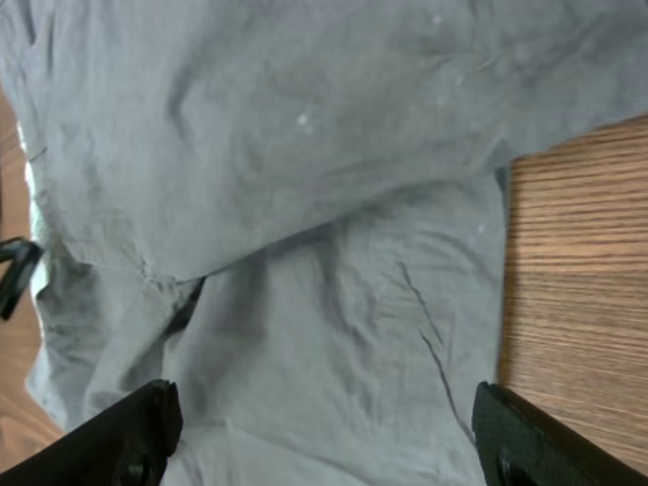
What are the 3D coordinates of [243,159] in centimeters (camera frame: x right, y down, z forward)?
(-4.8, -4.9, 26.0)

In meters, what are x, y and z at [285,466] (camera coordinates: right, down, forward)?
(-0.024, 0.139, 0.273)

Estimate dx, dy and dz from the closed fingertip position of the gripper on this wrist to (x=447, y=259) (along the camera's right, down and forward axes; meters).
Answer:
(0.054, -0.027, 0.098)

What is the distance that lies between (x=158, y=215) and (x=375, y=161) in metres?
0.18

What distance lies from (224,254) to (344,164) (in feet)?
0.35

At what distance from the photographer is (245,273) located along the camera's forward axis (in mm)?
272

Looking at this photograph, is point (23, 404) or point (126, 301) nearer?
point (126, 301)

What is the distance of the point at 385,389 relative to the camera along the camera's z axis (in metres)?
0.22

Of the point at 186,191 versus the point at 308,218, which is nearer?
the point at 308,218

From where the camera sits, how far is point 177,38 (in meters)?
0.28

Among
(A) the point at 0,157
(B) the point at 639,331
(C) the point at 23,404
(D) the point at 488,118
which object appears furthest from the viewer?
(C) the point at 23,404

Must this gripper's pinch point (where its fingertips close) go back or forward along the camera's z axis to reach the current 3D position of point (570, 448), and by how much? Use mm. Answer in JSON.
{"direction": "back", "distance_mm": 31}

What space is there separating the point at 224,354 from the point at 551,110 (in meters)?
0.24

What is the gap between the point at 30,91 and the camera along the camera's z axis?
1.392ft

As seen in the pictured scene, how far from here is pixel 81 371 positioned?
1.414 ft

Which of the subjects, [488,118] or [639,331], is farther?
[488,118]

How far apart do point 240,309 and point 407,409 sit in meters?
0.12

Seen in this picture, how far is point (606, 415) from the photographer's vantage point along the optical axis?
163 mm

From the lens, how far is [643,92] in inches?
5.67

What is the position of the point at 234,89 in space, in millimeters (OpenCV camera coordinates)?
(-53, -90, 257)

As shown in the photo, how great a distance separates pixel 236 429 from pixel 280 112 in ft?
0.69

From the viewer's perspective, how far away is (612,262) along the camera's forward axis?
0.511 feet

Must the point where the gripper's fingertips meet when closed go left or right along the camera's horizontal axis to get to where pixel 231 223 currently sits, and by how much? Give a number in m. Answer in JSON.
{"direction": "left", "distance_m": 0.058}

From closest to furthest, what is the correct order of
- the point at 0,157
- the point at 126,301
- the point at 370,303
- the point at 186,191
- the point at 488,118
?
the point at 488,118 → the point at 370,303 → the point at 186,191 → the point at 126,301 → the point at 0,157

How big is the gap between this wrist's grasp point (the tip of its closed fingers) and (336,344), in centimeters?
14.2

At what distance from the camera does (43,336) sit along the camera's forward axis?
0.47m
